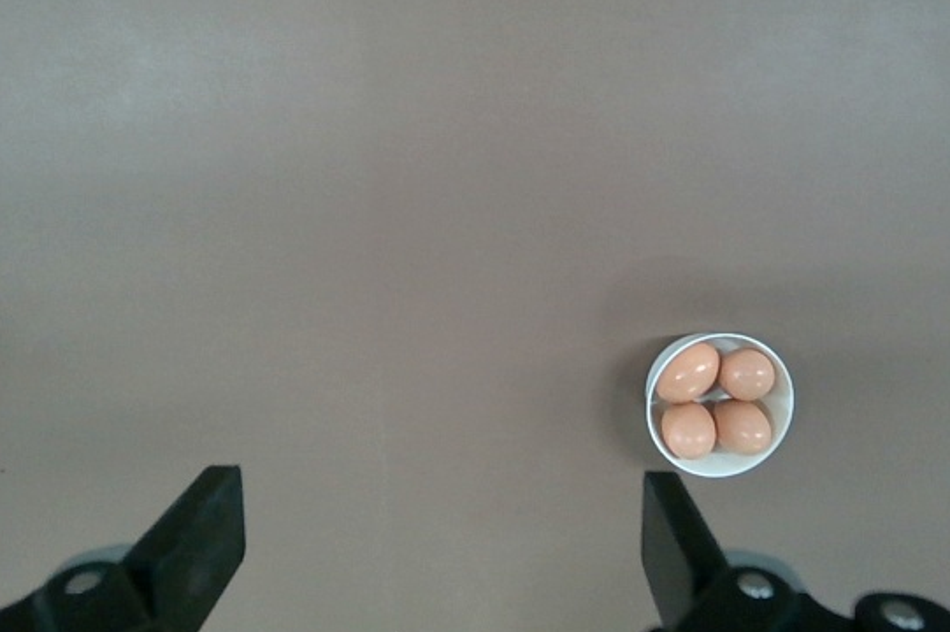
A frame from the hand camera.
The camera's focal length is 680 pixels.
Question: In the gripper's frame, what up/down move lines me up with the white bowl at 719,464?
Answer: Down: 0.165 m

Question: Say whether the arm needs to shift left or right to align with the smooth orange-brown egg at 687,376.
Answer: Right

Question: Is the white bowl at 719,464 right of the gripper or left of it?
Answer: Right

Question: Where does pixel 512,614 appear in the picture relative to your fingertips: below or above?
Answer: Below

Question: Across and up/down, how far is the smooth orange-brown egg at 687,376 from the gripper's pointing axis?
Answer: Right: 0.167 m, down: 0.092 m

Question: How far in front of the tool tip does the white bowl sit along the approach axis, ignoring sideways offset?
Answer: 0.360 m

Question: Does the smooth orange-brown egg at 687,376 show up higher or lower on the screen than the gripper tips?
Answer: Higher

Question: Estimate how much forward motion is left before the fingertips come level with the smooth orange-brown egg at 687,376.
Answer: 0.363 m

